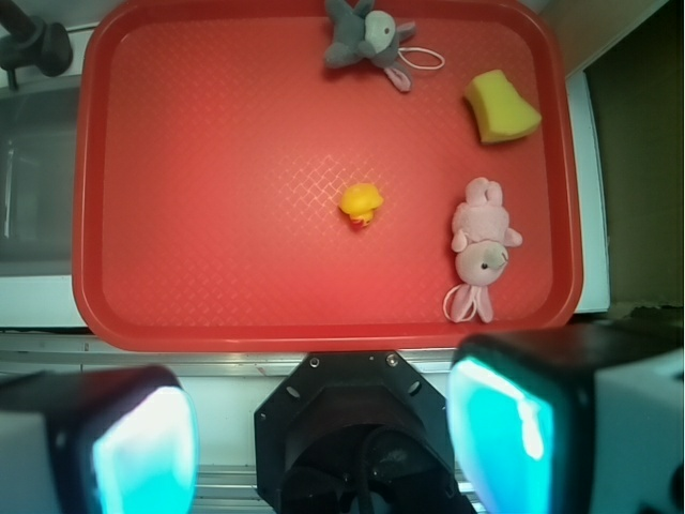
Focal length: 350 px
**Locate a red tray and estimate the distance from the camera (inches).**
(215, 327), 11.2 inches

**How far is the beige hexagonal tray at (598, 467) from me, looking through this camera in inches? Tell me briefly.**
There isn't a beige hexagonal tray in this view.

**What depth does the camera see pixel (522, 157) at in inches? Tell me briefly.**
Pixel (522, 157) is at a depth of 11.6 inches.

**Give a pixel on the pink bunny, and its distance along the optical axis in inches.**
(481, 244), 10.3 inches

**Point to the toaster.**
No toaster in view, so I can't say.

**camera to pixel (285, 181) distance pls
(Unit: inches) Tell me briefly.**
Pixel (285, 181) is at a depth of 11.4 inches.

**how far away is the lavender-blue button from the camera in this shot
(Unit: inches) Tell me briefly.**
I can't spot any lavender-blue button.

